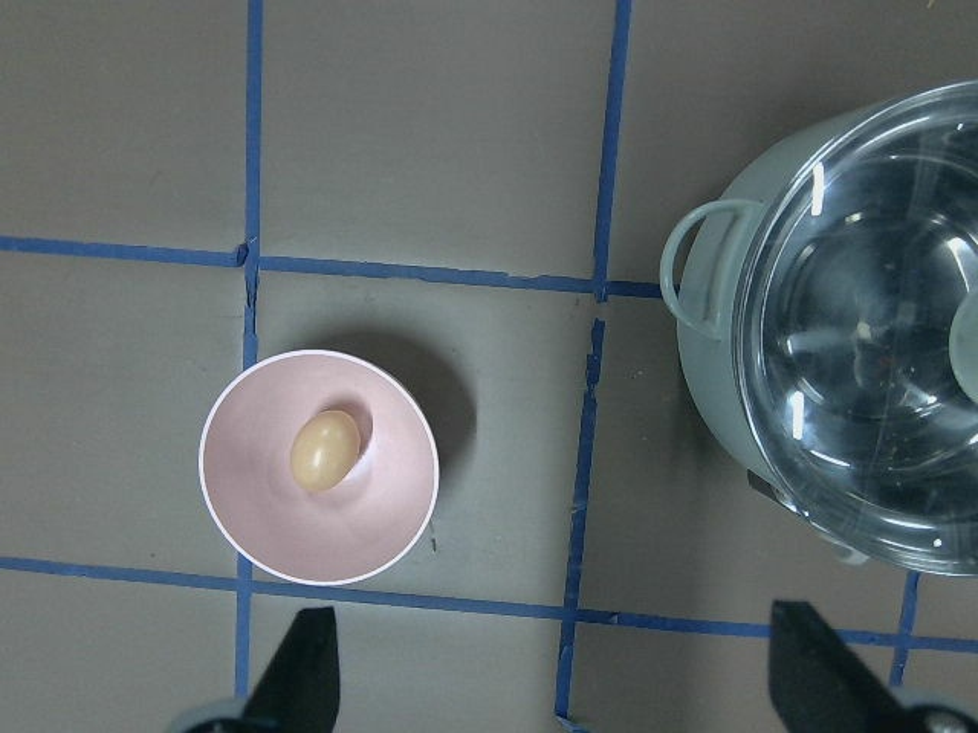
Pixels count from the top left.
Input: Distance of the lid at (858,313) from the lens (cm)?
Output: 44.3 cm
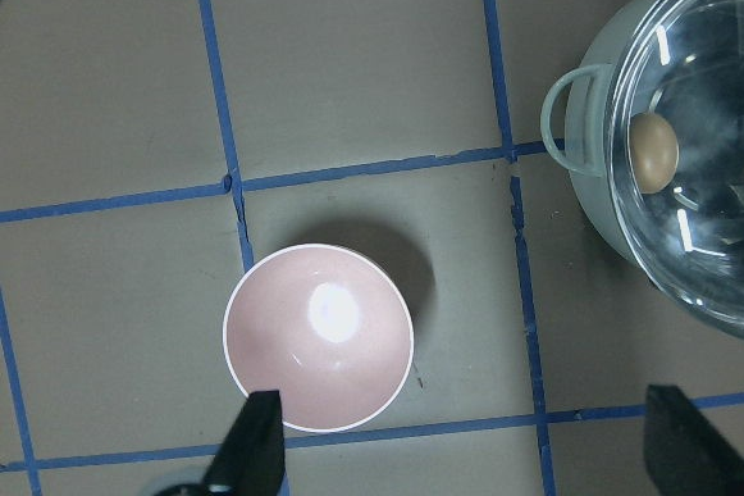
Input: Distance of the lid at (712,112) from the lens (cm)?
Output: 45.7 cm
